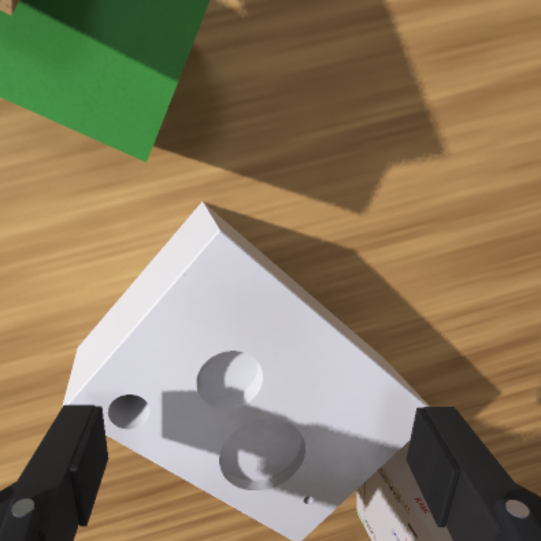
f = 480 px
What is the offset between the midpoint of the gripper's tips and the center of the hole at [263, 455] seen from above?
Approx. 3.6 cm.

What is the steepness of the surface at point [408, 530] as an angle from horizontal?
Approx. 90°.

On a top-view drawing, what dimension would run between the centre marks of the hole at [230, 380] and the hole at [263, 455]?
Approx. 3.8 cm.

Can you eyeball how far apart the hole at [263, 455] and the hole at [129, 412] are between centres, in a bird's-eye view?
Approx. 5.6 cm.

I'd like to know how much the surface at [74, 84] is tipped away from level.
Approx. 0°.

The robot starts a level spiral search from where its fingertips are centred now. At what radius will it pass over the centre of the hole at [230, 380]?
Approx. 0.4 cm.

